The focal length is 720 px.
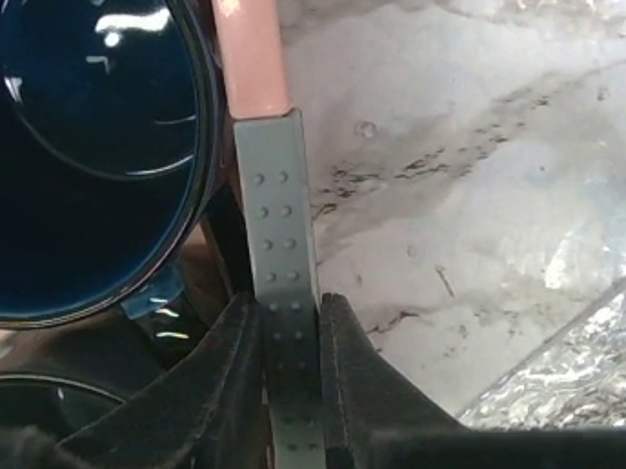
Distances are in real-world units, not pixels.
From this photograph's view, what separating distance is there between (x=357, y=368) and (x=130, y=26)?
0.424ft

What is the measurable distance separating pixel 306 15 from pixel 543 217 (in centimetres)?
9.0

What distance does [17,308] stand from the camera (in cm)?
14.9

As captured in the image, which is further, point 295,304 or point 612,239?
point 612,239

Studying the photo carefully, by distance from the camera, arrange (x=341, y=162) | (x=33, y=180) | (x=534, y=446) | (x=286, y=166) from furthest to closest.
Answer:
1. (x=341, y=162)
2. (x=33, y=180)
3. (x=286, y=166)
4. (x=534, y=446)

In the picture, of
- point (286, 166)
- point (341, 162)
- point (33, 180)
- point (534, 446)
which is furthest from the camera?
point (341, 162)

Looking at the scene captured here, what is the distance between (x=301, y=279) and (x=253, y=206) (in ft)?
0.05

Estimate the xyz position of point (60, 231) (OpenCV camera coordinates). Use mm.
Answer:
(-62, -1, 177)

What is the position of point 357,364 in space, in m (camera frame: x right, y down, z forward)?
(0.006, 0.019, 0.103)

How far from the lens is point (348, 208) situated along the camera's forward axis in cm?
21.5

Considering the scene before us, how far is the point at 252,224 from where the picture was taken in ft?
0.43

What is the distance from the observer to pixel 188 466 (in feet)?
0.22

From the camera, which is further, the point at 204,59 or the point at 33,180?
the point at 33,180

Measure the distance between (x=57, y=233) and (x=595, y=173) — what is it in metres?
0.15

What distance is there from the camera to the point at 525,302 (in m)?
0.22

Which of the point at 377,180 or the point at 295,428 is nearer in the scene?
the point at 295,428

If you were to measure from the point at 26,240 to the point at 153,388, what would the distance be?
89 millimetres

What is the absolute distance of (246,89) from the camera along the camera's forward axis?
12.3 cm

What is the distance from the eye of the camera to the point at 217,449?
0.08 metres

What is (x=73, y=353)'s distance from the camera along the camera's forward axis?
0.537 ft

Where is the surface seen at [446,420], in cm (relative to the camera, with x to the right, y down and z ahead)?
(1.6, 2.2, 8.4)

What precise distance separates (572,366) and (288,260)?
0.13m

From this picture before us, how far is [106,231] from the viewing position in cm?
18.0
